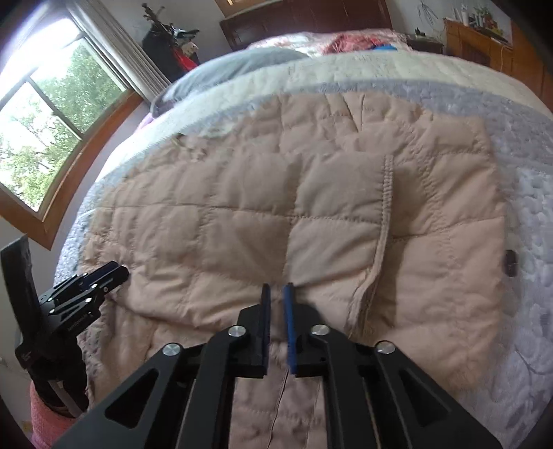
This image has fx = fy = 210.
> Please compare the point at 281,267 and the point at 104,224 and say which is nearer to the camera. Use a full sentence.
Looking at the point at 281,267 and the point at 104,224, the camera sits closer to the point at 281,267.
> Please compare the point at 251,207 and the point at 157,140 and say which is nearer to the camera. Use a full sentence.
Looking at the point at 251,207 and the point at 157,140, the camera sits closer to the point at 251,207.
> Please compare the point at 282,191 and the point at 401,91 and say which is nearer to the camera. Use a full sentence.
Looking at the point at 282,191 and the point at 401,91, the camera sits closer to the point at 282,191.
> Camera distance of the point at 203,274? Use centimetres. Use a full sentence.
The image puts the point at 203,274 at a depth of 13.0 centimetres.
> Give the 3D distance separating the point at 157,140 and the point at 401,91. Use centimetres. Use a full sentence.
distance from the point at 157,140 to the point at 401,91 is roughly 49.4 centimetres
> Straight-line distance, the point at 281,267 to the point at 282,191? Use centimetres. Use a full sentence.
The distance of the point at 281,267 from the point at 282,191 is about 4.7 centimetres.
